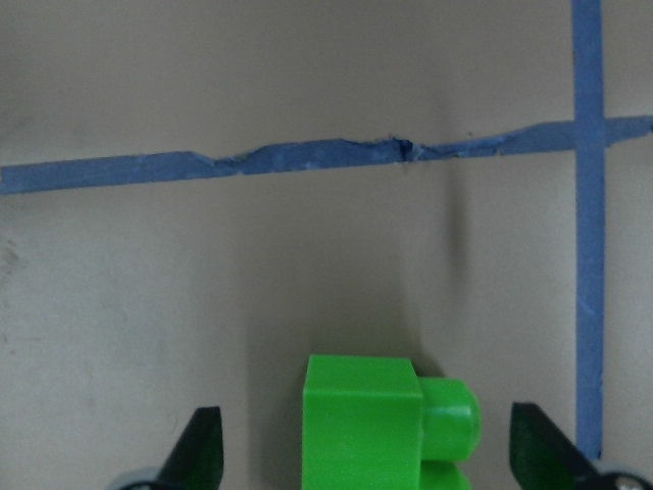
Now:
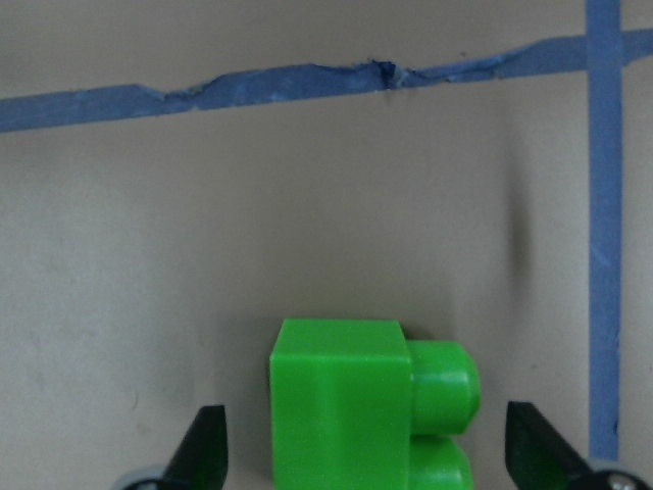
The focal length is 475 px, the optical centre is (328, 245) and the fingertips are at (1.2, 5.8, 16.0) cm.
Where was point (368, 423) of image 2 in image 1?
[385, 449]
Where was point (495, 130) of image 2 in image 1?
[496, 198]
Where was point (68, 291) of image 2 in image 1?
[121, 326]
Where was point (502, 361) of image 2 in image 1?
[500, 396]
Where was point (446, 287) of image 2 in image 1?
[451, 329]
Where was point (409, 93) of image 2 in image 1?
[424, 165]
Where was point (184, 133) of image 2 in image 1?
[229, 193]
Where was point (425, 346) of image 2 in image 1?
[434, 383]
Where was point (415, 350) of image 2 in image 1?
[425, 386]
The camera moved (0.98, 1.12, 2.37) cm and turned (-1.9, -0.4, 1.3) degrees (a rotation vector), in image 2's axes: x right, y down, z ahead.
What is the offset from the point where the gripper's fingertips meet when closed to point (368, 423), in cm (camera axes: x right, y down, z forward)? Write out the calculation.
In image 1: (385, 449)
Lens distortion: small
Without the rotation = (385, 449) rotated by (1.9, 0.4, -1.3) degrees = (392, 429)
Shift in x = 392 - 368 = 24 px
Pixels from centre = 392 - 328 = 64 px
Depth = (focal length * move right - pixels from centre * move ahead) / shift = (475 * 0.98 - 64 * 2.37) / 24 = (465.5 - 151.68) / 24 = 313.82 / 24 = 13.1 cm
Right of the camera = (x - centre x) * depth / focal length = (368 - 328) * 13.1 / 475 = 1.1 cm
Down from the camera = (y - centre y) * depth / focal length = (423 - 245) * 13.1 / 475 = 4.9 cm
Offset = (right, down, depth) - fingertips = (1.1, 4.9, 13.1) - (1.2, 5.8, 16.0) = (-0.1, -0.9, -2.9) cm
Between the fingers? maybe
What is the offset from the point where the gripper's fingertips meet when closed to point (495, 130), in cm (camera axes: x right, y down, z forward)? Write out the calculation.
In image 1: (496, 198)
Lens distortion: small
Without the rotation = (496, 198) rotated by (1.9, 0.4, -1.3) degrees = (499, 178)
Shift in y = 178 - 130 = 48 px
Pixels from centre = 178 - 245 = -67 px
Depth = (focal length * move down - pixels from centre * move ahead) / shift = (475 * 1.12 - (-67) * 2.37) / 48 = (532 - (-158.79)) / 48 = 690.79 / 48 = 14.4 cm
Right of the camera = (x - centre x) * depth / focal length = (495 - 328) * 14.4 / 475 = 5.1 cm
Down from the camera = (y - centre y) * depth / focal length = (130 - 245) * 14.4 / 475 = -3.5 cm
Offset = (right, down, depth) - fingertips = (5.1, -3.5, 14.4) - (1.2, 5.8, 16.0) = (3.9, -9.3, -1.6) cm
Between the fingers? no
